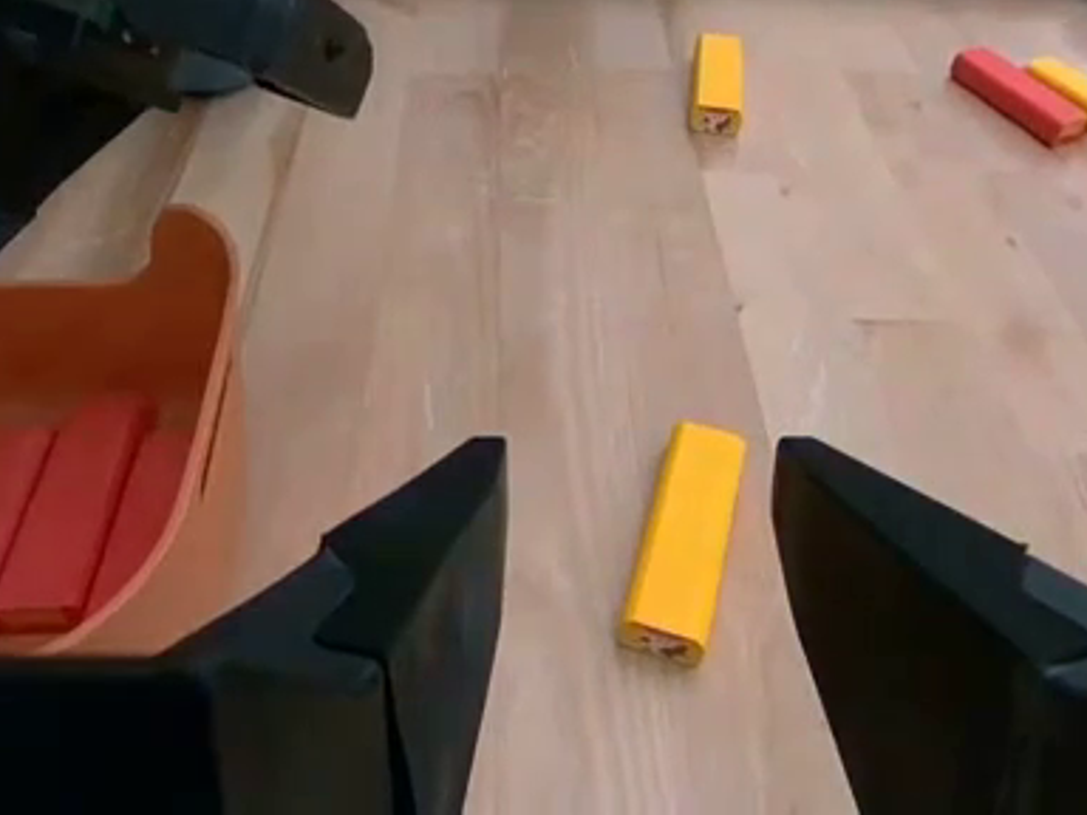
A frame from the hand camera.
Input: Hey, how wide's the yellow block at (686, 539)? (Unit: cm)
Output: 2.5
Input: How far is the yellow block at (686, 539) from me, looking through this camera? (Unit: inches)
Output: 10.7
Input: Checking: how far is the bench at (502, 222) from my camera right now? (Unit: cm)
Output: 39.9
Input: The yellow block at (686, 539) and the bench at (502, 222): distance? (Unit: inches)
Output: 7.0
